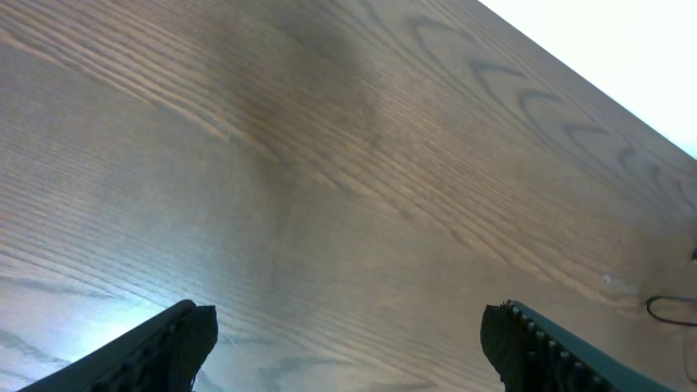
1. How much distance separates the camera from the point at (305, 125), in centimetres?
41.1
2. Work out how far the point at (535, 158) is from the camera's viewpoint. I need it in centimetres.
53.9
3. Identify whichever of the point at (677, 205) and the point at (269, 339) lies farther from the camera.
point at (677, 205)
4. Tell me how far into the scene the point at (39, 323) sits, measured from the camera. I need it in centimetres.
30.9
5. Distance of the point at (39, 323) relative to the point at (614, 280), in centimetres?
76.3
